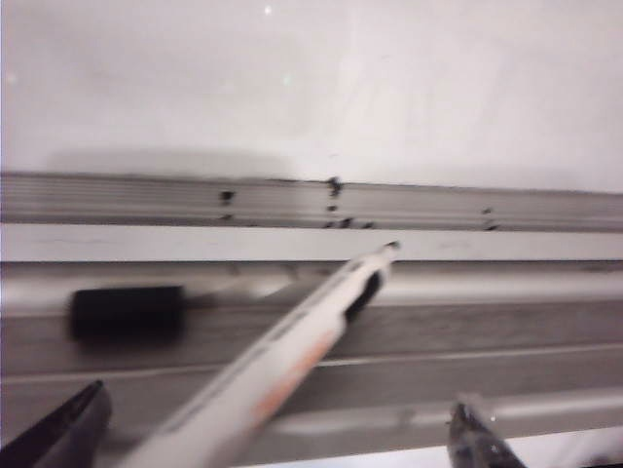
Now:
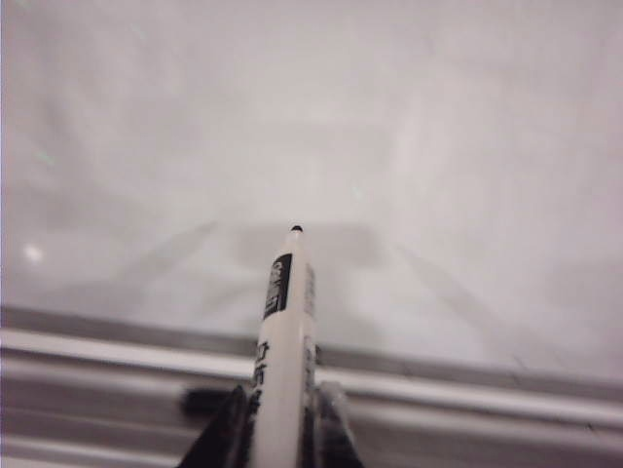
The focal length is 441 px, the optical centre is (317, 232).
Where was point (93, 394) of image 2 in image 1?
out of view
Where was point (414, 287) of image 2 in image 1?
[534, 26]
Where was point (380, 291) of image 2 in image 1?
[469, 39]
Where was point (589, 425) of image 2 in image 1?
out of view
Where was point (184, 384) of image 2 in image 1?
[68, 288]
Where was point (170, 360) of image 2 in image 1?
[29, 244]
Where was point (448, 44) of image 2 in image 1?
out of view
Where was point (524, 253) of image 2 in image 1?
out of view
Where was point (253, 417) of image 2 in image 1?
on the gripper
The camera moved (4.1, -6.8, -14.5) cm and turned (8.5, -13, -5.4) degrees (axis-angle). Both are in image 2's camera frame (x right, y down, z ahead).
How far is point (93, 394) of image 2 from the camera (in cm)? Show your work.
Match in image 1: out of view, so can't triangulate
Depth ≈ 28.8 cm
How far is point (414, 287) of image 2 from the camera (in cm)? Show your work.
Match in image 1: (534, 26)
Lens distortion: small
Corrected for the turn = (534, 26) rotated by (-8.5, 13, 5.4) degrees = (677, 104)
Parallax in x = 677 - 414 = 263 px
Pixels from centre = 677 - 317 = 360 px
Depth = (focal length * move right - pixels from centre * move ahead) / parallax = (441 * 4.1 - 360 * (-14.5)) / 263 = (1808.1 - (-5220)) / 263 = 7028.1 / 263 = 26.7 cm
